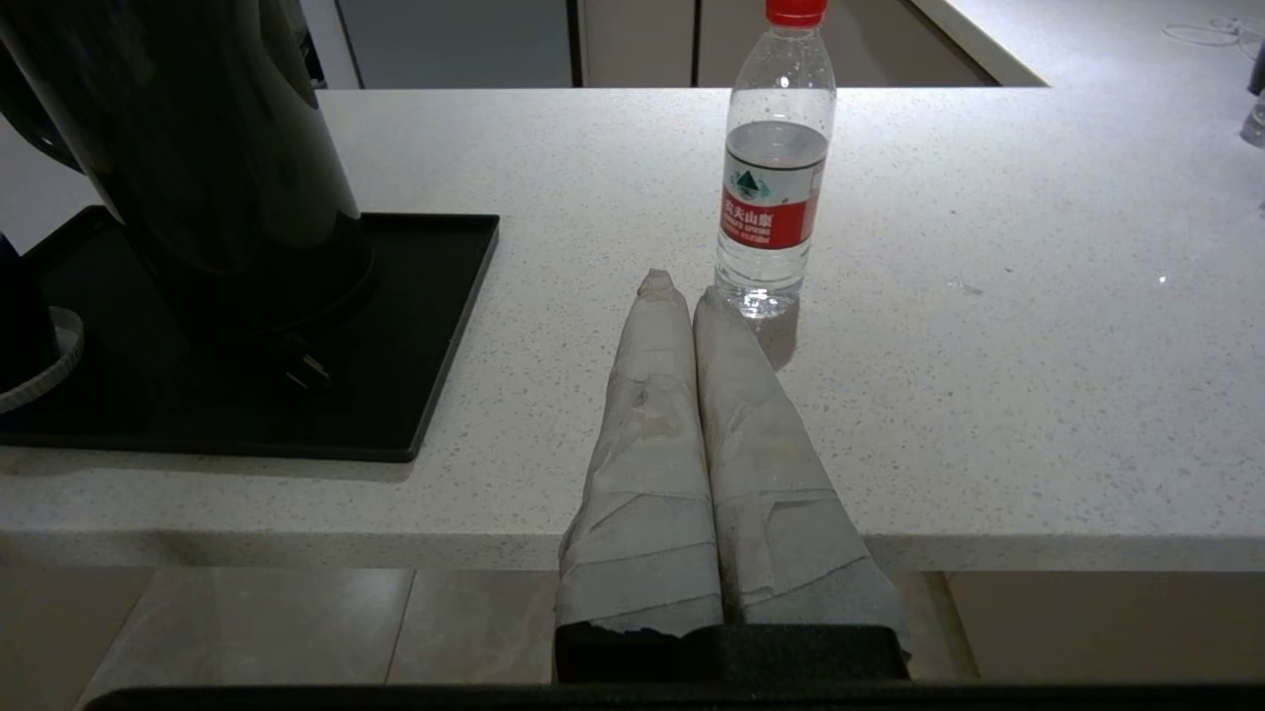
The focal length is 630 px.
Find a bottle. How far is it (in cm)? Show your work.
Location: (779, 129)
Opposite edges: (726, 152), (824, 162)
Apparent size = sqrt((824 - 726)^2 + (162 - 152)^2) = 99 px
Physical size: about 5.8 cm
Depth = focal length * physical size / apparent size = 630 * 5.8 / 99 = 36.9 cm
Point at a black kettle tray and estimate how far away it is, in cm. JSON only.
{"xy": [151, 396], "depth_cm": 39.6}
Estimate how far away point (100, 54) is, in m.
0.303
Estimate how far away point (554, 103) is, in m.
0.692
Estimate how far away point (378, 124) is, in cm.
65.6
